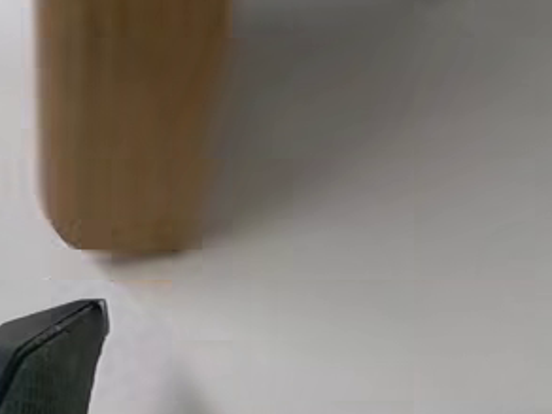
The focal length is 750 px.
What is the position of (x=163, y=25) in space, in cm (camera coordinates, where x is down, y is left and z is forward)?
(-2.9, 1.8, 12.1)

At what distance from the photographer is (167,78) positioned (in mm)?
126

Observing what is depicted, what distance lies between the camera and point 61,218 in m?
0.135

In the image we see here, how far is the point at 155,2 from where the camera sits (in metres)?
0.119

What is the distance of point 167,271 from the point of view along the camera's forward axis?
14.6 centimetres

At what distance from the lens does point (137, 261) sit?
0.485 feet

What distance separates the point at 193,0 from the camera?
0.394ft

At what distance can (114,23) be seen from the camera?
11.9cm

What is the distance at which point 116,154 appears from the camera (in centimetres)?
13.0

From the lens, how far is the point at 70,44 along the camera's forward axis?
0.398 feet

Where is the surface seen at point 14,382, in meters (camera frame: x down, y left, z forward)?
(0.017, 0.025, 0.071)
